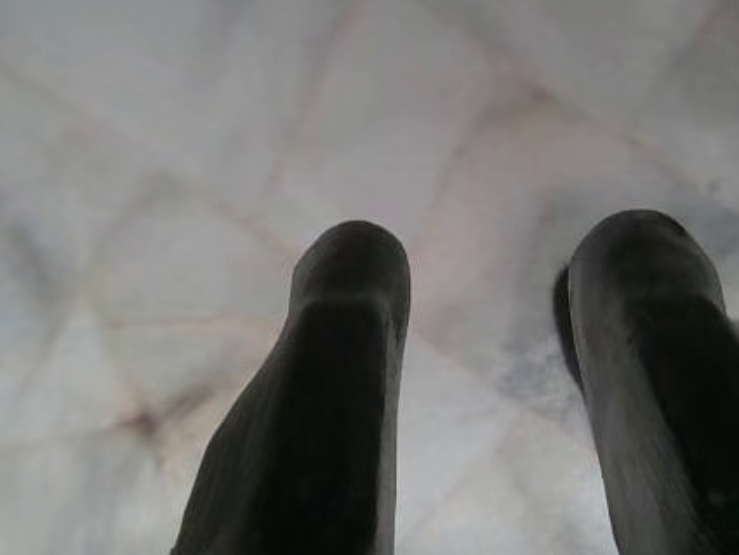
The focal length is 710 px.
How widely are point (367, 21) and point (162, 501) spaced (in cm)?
44.8

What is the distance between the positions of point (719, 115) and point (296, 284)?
0.538m

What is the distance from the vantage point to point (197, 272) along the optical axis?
2.051 ft

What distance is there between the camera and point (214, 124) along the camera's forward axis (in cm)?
60.7

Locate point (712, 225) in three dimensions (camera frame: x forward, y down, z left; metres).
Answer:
(0.538, -0.041, -0.272)

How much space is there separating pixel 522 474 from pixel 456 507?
6.3 cm

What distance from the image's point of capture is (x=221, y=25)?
59.4cm

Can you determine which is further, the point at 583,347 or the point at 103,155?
the point at 103,155

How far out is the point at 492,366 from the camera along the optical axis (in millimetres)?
584

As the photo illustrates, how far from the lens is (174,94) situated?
0.611 meters

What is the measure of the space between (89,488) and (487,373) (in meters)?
0.366

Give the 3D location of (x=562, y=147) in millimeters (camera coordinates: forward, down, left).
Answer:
(552, -105, -155)

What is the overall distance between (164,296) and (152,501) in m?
0.180

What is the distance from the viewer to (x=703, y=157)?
1.748 feet

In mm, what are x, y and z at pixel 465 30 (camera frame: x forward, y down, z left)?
(555, -199, -77)

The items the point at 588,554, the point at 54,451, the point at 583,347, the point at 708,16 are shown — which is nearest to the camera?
the point at 583,347

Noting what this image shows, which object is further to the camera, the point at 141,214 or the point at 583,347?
the point at 141,214

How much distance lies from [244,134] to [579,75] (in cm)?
28.2

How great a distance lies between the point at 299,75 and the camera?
0.586m

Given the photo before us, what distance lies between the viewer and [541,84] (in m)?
0.549

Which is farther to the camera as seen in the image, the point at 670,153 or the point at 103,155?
the point at 103,155

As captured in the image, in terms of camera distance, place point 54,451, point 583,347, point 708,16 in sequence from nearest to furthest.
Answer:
point 583,347
point 708,16
point 54,451

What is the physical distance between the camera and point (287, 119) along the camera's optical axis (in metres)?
0.593
